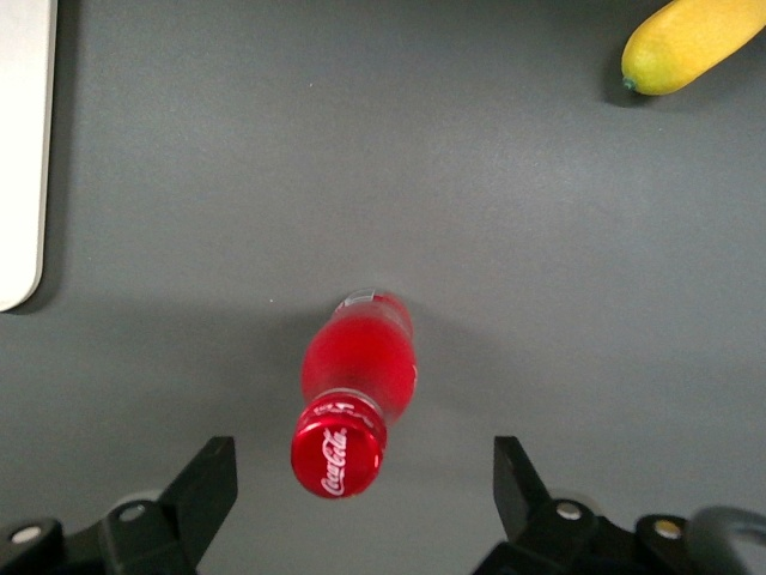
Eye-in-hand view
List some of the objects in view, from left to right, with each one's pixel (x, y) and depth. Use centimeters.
- white board: [26, 26], 29.0 cm
- red Coca-Cola bottle: [359, 370], 16.3 cm
- yellow squash: [685, 38], 25.1 cm

